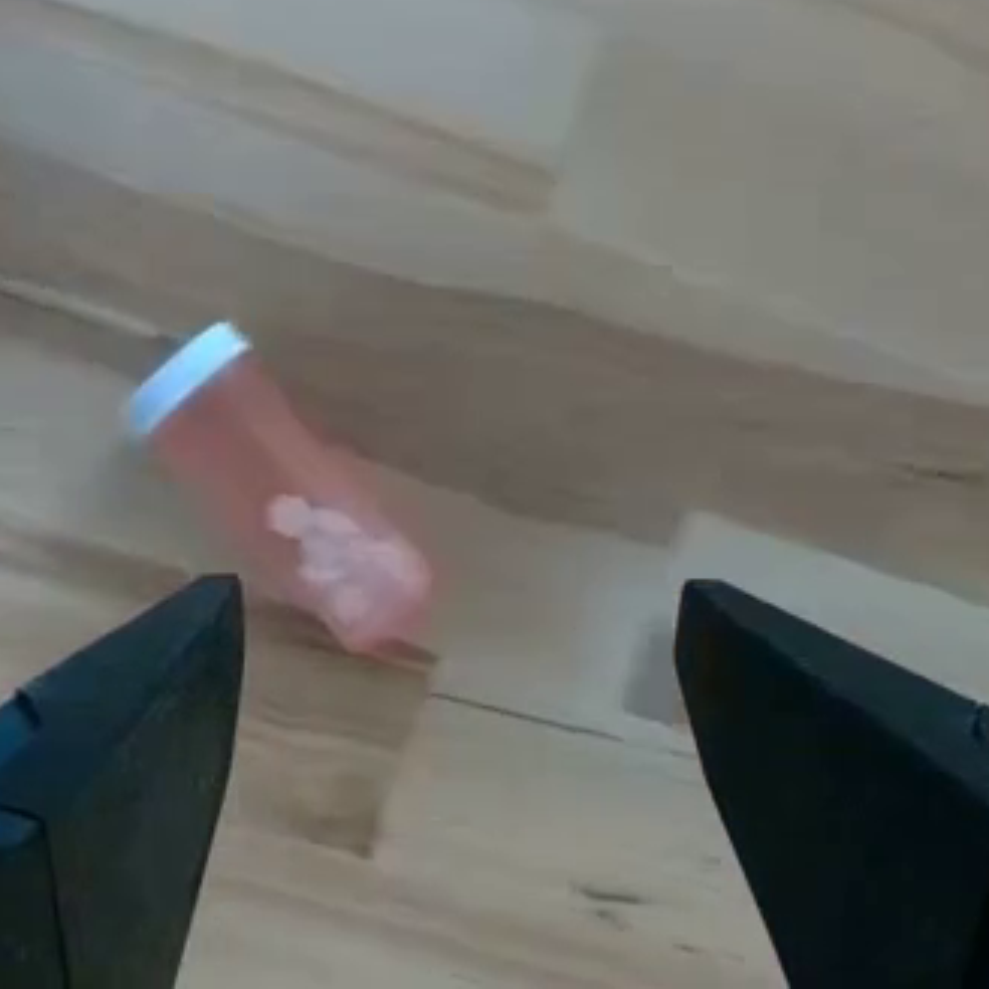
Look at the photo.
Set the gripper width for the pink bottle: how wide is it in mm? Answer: 27 mm
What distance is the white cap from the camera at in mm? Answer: 193 mm
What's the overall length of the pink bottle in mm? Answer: 73 mm
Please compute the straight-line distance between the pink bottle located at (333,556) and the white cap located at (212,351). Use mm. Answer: 48 mm
